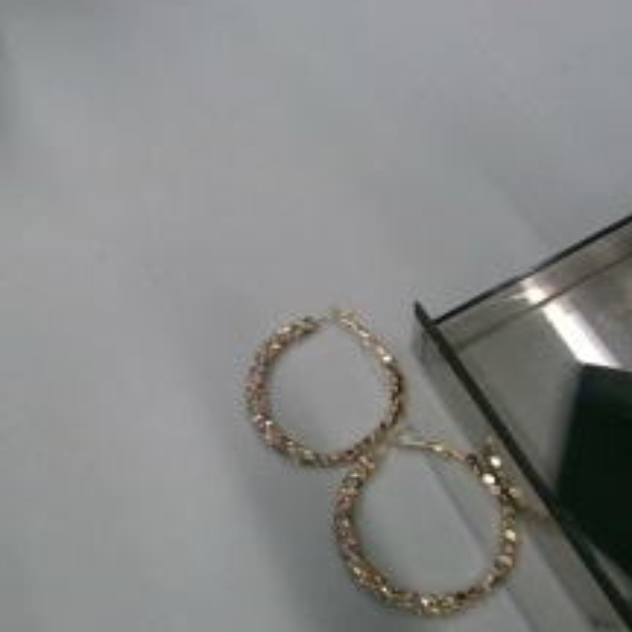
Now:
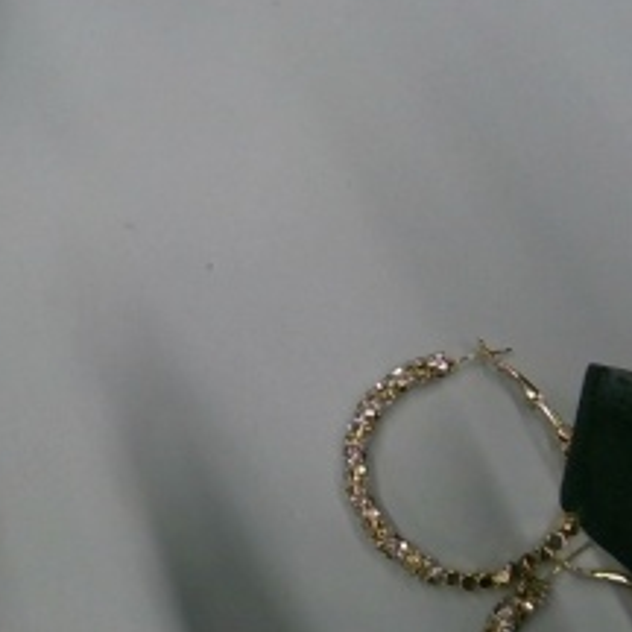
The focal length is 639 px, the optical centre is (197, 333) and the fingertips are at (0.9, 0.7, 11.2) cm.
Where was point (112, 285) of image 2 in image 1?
[91, 299]
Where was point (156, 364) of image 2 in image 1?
[123, 348]
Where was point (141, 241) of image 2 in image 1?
[109, 267]
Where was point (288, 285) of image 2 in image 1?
[207, 284]
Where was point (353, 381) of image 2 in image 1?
[253, 342]
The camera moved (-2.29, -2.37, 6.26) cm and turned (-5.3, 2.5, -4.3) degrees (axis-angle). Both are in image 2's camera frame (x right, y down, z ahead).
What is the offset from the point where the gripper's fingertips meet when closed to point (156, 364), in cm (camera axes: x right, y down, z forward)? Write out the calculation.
Same point in image 1: (123, 348)
Lens distortion: small
Corrected for the turn = (123, 348) rotated by (5.3, -2.5, 4.3) degrees = (96, 282)
Shift in y = 282 - 364 = -82 px
Pixels from centre = 282 - 333 = -51 px
Depth = (focal length × move down - pixels from centre × move ahead) / shift = (639 × (-2.37) - (-51) × 6.26) / (-82) = (-1514.43 - (-319.26)) / (-82) = -1195.17 / (-82) = 14.6 cm
Right of the camera = (x - centre x) × depth / focal length = (156 - 197) × 14.6 / 639 = -0.9 cm
Down from the camera = (y - centre y) × depth / focal length = (364 - 333) × 14.6 / 639 = 0.7 cm
From the fingertips = (right, down, depth) - fingertips = (-0.9, 0.7, 14.6) - (0.9, 0.7, 11.2) = (-1.8, 0.0, 3.4) cm
Would the fingertips close on that exact spot? no
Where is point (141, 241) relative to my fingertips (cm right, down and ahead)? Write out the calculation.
Same point in image 1: (109, 267)
Lens distortion: small
Corrected for the turn = (109, 267) rotated by (5.3, -2.5, 4.3) degrees = (86, 198)
Shift in x = 86 - 141 = -55 px
Pixels from centre = 86 - 197 = -111 px
Depth = (focal length × move right - pixels from centre × move ahead) / shift = (639 × (-2.29) - (-111) × 6.26) / (-55) = (-1463.31 - (-694.86)) / (-55) = -768.45 / (-55) = 14.0 cm
Right of the camera = (x - centre x) × depth / focal length = (141 - 197) × 14.0 / 639 = -1.2 cm
Down from the camera = (y - centre y) × depth / focal length = (241 - 333) × 14.0 / 639 = -2.0 cm
From the fingertips = (right, down, depth) - fingertips = (-1.2, -2.0, 14.0) - (0.9, 0.7, 11.2) = (-2.1, -2.7, 2.8) cm
Would the fingertips close on that exact spot? no
